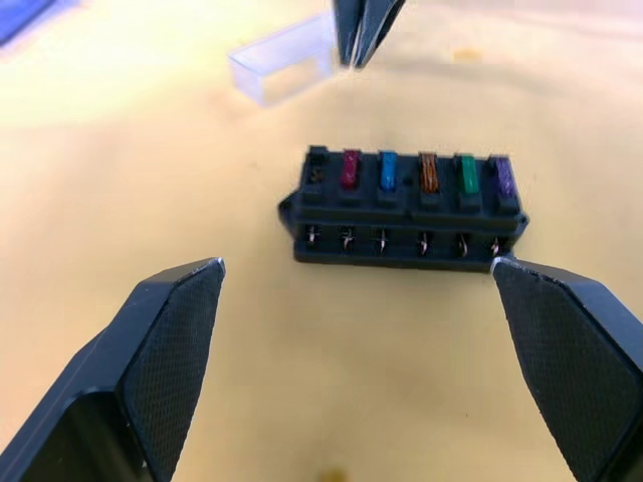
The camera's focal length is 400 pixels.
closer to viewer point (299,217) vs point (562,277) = Point (562,277).
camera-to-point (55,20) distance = 36 cm.
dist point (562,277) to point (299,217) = 11 cm.
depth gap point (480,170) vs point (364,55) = 4 cm.
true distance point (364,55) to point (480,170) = 7 cm.
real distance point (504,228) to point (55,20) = 42 cm.
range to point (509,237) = 16 cm.
